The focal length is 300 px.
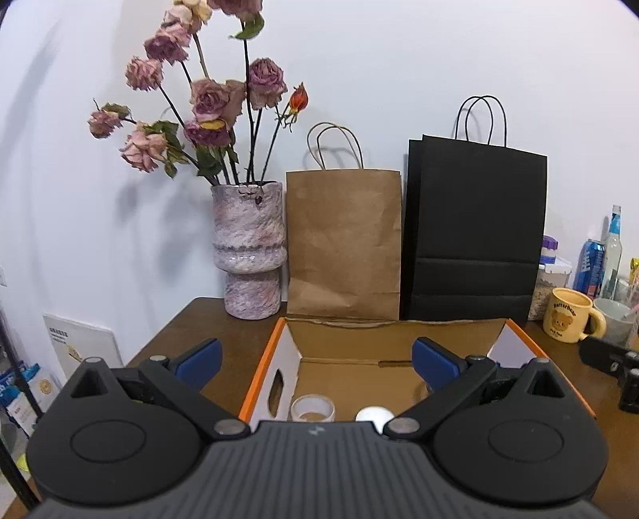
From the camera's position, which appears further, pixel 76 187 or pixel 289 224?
pixel 76 187

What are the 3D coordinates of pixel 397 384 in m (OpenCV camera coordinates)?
(0.103, 0.151, 0.353)

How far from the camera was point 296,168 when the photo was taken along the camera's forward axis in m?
0.545

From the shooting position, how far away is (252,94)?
0.346m

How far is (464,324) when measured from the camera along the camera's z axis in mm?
370

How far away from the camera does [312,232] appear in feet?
1.724

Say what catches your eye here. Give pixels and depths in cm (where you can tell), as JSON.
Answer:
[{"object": "brown paper bag", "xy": [344, 240], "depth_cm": 51.2}, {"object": "clear tape roll", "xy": [312, 408]}, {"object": "black paper bag", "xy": [475, 232], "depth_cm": 44.1}, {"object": "white round lid", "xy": [374, 414]}]

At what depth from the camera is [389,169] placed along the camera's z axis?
0.530 metres

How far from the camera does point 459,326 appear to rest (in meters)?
0.371

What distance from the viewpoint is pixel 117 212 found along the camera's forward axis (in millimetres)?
606

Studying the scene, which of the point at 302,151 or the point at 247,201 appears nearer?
the point at 247,201

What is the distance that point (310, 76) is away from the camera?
0.486m

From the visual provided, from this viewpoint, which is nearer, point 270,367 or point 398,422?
point 398,422

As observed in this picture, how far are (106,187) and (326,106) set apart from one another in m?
0.560

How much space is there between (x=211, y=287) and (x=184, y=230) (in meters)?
0.141

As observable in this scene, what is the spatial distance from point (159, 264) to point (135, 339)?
0.271m

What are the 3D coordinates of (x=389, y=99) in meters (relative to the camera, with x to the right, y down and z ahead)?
(0.135, -0.315, 0.487)

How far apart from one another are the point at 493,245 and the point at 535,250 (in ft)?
0.307
